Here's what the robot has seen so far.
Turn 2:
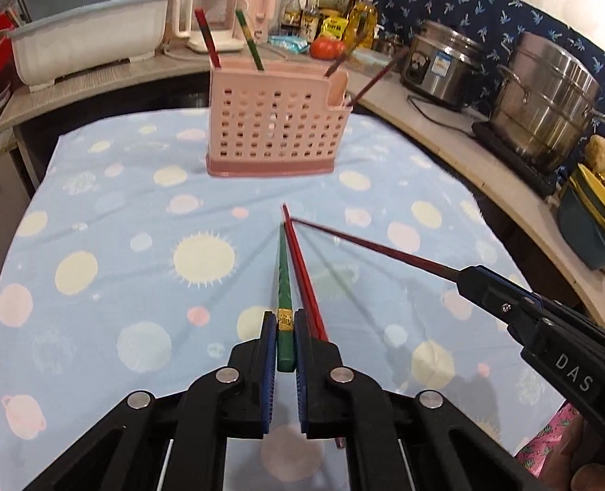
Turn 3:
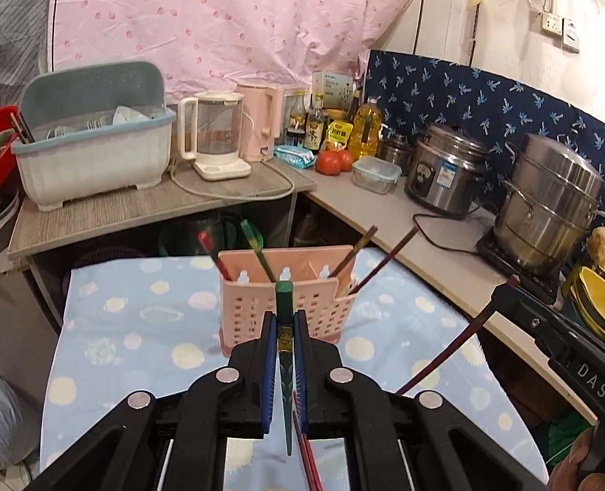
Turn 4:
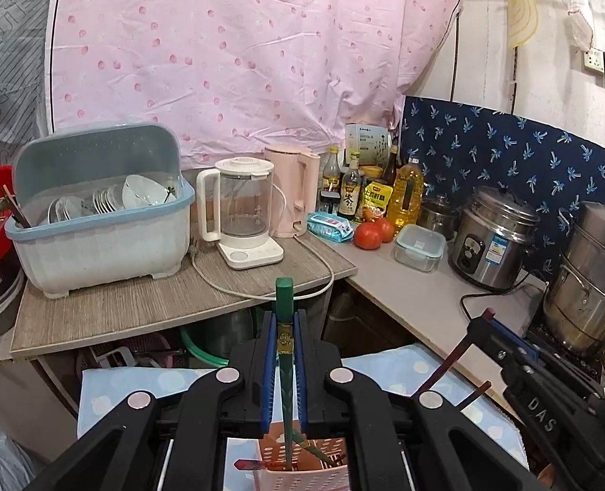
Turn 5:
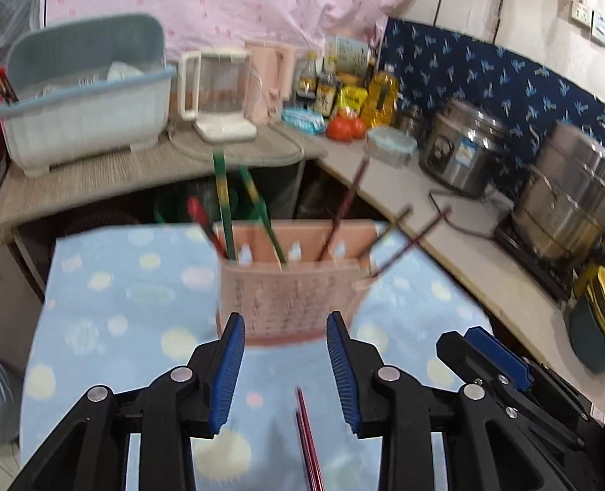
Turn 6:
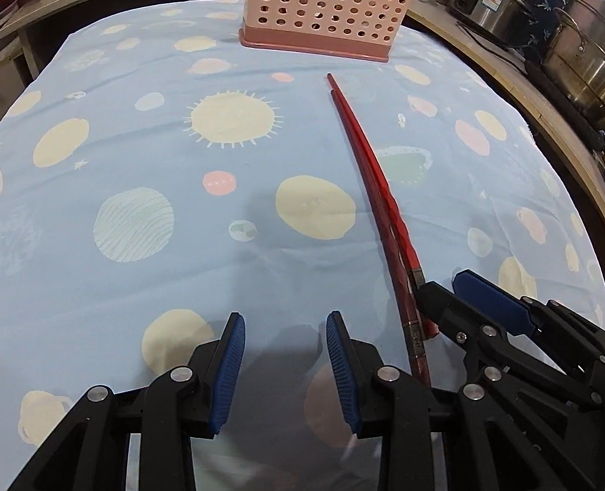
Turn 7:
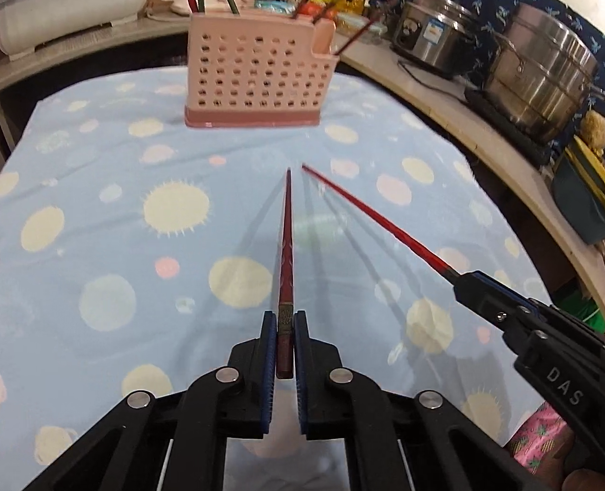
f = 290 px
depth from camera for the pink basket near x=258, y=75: 29 centimetres
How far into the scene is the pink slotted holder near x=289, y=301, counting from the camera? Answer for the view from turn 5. 30 centimetres
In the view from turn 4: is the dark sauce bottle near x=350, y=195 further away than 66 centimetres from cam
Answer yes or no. yes
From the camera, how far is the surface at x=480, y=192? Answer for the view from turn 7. 41 centimetres
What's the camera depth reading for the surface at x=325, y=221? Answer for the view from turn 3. 98 centimetres
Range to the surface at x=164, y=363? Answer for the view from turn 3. 35 centimetres
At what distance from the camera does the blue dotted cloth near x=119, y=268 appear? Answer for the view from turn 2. 24 centimetres
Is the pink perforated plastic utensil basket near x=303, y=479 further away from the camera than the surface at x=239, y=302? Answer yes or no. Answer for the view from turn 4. no
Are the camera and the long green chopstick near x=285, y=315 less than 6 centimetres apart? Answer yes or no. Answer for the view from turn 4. no
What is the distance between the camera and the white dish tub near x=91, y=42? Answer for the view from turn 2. 39 centimetres
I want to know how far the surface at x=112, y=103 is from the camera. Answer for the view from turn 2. 50 centimetres
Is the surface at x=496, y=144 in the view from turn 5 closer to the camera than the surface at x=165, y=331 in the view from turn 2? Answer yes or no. no
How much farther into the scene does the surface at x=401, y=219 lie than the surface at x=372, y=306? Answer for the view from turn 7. 7 centimetres
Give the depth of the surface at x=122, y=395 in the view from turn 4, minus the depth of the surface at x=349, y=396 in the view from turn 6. 29 centimetres
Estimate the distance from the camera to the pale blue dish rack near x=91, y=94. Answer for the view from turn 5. 38 centimetres
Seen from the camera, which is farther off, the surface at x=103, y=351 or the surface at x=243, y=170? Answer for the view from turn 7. the surface at x=243, y=170
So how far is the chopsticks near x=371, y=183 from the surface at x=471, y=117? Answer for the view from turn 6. 22 centimetres
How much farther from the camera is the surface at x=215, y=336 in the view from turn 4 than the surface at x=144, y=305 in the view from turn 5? 41 centimetres
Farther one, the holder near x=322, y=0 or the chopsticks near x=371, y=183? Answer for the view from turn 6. the holder
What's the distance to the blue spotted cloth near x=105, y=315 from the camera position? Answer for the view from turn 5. 32 centimetres
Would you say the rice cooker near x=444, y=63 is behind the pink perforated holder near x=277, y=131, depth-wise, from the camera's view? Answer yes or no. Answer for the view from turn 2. yes
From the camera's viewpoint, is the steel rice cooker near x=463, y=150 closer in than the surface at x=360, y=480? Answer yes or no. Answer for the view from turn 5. no
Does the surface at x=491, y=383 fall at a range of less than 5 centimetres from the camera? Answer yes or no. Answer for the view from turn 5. no
